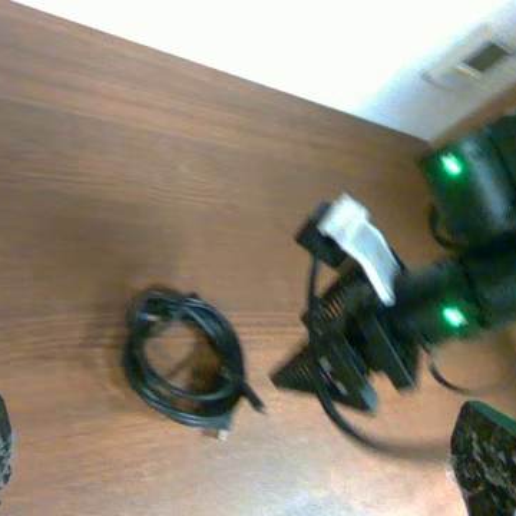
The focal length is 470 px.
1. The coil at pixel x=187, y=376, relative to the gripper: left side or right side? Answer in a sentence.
To reach the coil at pixel x=187, y=376, the hand has to go left.
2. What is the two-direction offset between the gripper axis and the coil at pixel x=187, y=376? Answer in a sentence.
To line the gripper up with the coil at pixel x=187, y=376 in its own frame, it should move 5.4 centimetres left and 24.0 centimetres down.
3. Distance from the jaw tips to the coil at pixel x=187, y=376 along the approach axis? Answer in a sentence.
Counting only the direction the gripper points, the coil at pixel x=187, y=376 is ahead of the jaw tips by 29.7 centimetres.
